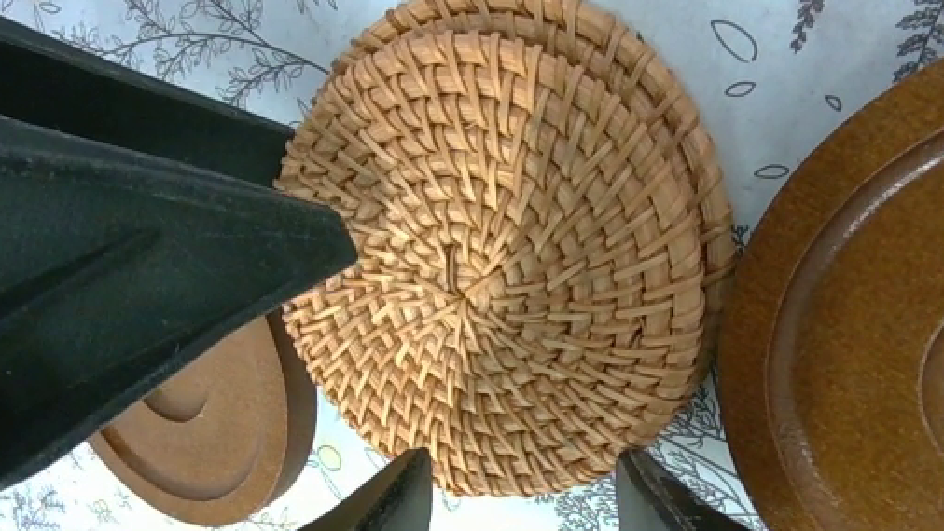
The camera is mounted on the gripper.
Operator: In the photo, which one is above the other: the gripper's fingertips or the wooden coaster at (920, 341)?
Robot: the wooden coaster at (920, 341)
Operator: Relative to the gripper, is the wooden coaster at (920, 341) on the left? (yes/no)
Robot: no
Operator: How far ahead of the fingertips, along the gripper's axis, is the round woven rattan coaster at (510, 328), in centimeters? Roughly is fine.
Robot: 2 centimeters
